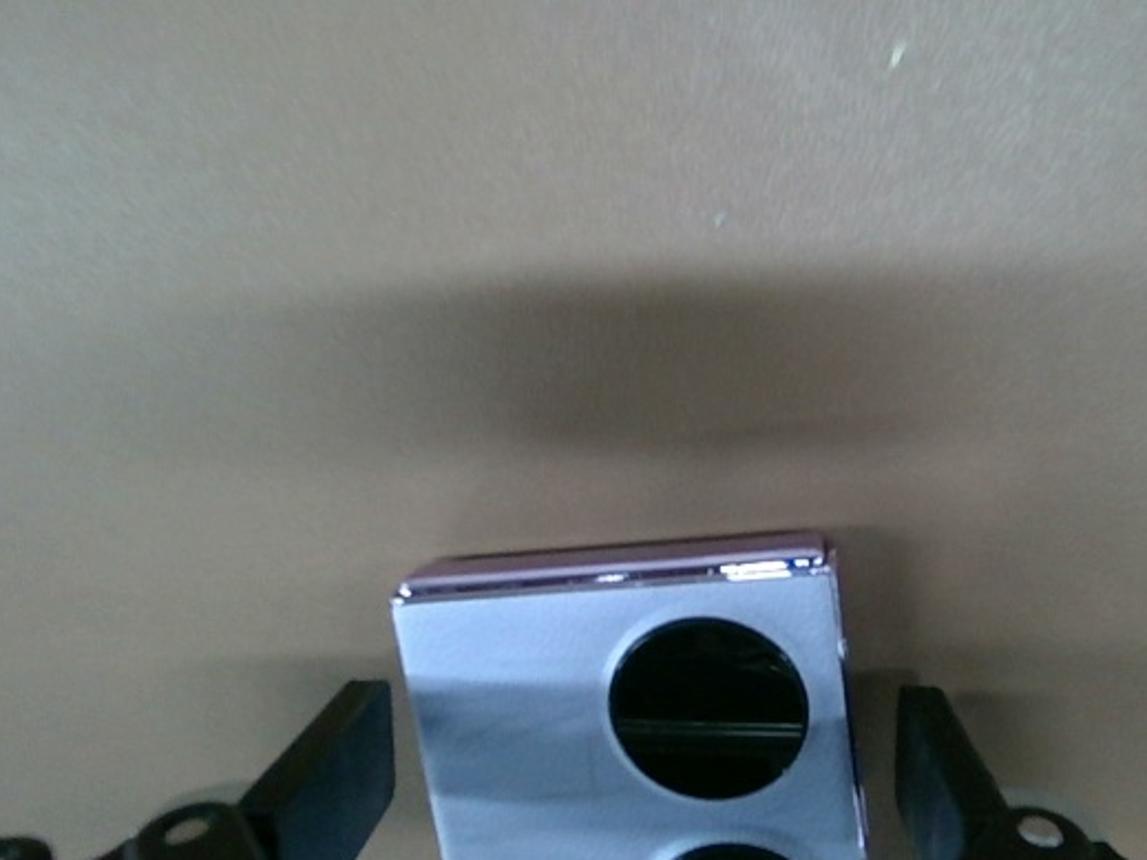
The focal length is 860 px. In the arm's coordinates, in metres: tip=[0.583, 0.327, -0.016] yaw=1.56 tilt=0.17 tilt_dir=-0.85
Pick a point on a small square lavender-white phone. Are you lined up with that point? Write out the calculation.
Small square lavender-white phone: pixel (630, 728)
Going straight down, the gripper lands at: (647, 705)
Offset right in the picture ≈ 0.003 m
Offset up in the picture ≈ 0.014 m, after correcting for the viewing angle (in raw pixels, the point is below the landing spot)
Picture right, in the arm's axes = (cos(yaw), sin(yaw)) = (cos(1.56), sin(1.56)) = (0.011, 1.000)
Picture up, in the arm's axes = (-sin(yaw), cos(yaw)) = (-1.000, 0.011)
Move = offset right × picture right + offset up × picture up = 0.003 × (0.011, 1.000) + 0.014 × (-1.000, 0.011) = (-0.014, 0.003) m
New position = tip + move = (0.583, 0.327) + (-0.014, 0.003) = (0.569, 0.330) m
Length of the move = √((-0.014)² + 0.003²) = 0.014 m
Lined up (within 0.02 m)? 0.014 < 0.02, so yes
